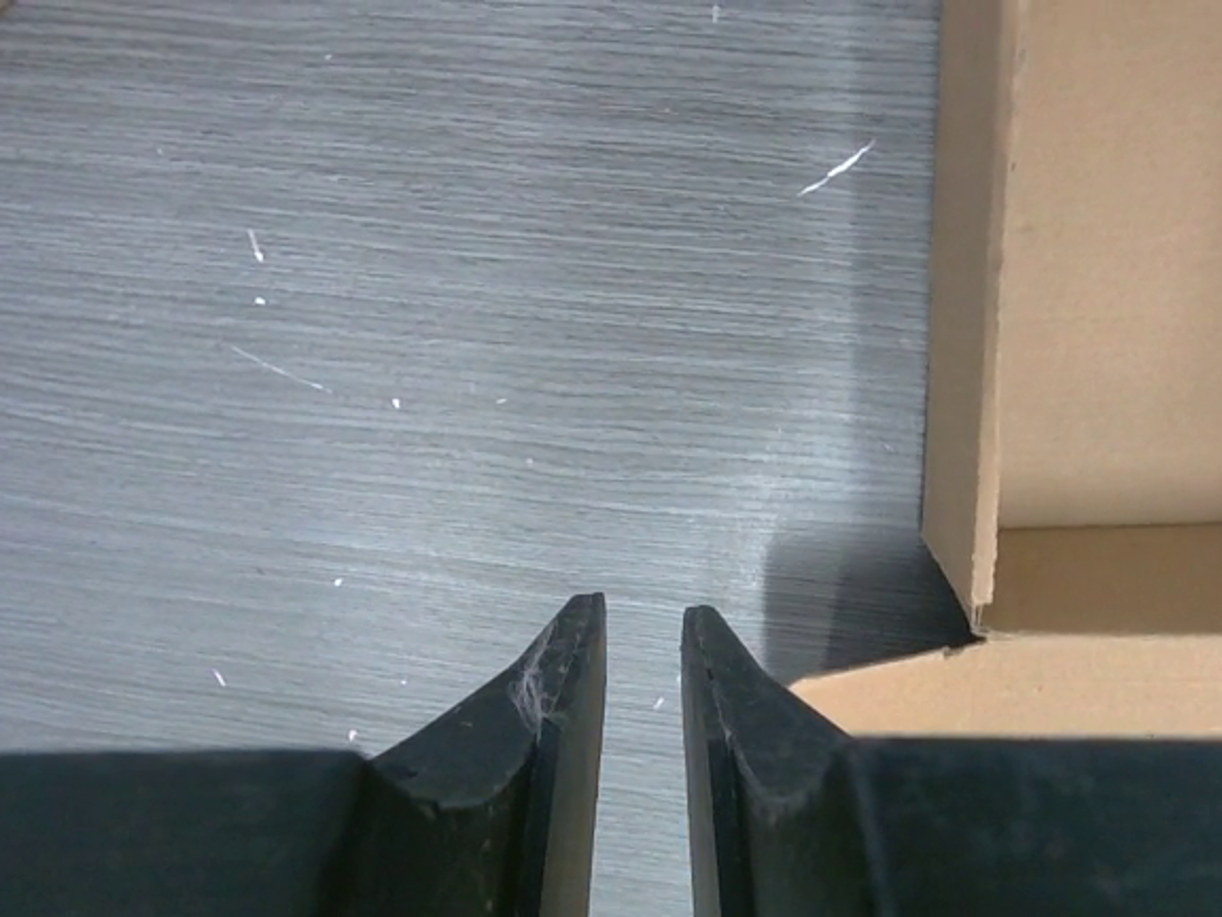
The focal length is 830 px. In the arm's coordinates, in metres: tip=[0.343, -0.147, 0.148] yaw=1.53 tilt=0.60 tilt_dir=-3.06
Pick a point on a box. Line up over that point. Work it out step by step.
Box: pixel (1123, 472)
Going straight down, the gripper lands at: (671, 450)
Error right in the image ≈ 0.145 m
Error up in the image ≈ -0.002 m
Image right, in the arm's axes = (cos(yaw), sin(yaw)) = (cos(1.53), sin(1.53)) = (0.041, 0.999)
Image up, in the arm's axes = (-sin(yaw), cos(yaw)) = (-0.999, 0.041)
Move = error right * image right + error up * image up = 0.145 * (0.041, 0.999) + (-0.002) * (-0.999, 0.041) = (0.008, 0.145) m
Goal = tip + move = (0.343, -0.147) + (0.008, 0.145) = (0.351, -0.002) m
Length of the move = sqrt(0.008^2 + 0.145^2) = 0.145 m
Lined up to begin with (within 0.02 m)? 0.145 >= 0.02, so no
